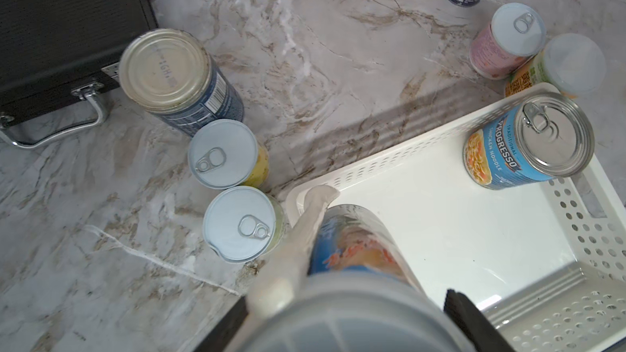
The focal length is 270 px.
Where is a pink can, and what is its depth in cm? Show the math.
Pixel: (513, 38)
Edges: (486, 26), (528, 58)
Size in pixels = sqrt((528 - 486)**2 + (58 - 26)**2) = 53 px
Physical size ~ 6.7 cm
Depth = focal length * physical size / size in pixels = 270 * 6.7 / 53 = 34.1 cm
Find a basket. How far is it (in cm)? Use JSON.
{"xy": [539, 248], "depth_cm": 36.1}
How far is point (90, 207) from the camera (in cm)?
33.3
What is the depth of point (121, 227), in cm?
33.1
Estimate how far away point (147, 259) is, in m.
0.325
